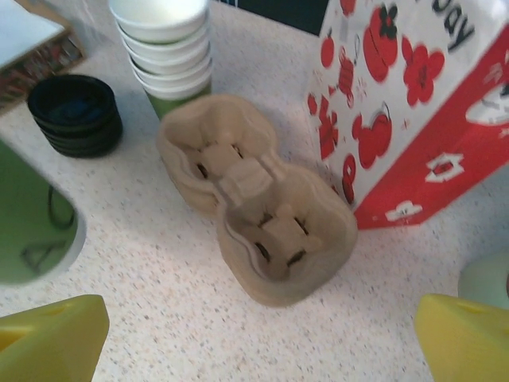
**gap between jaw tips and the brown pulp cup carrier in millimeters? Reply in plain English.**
About 188 millimetres from the brown pulp cup carrier.

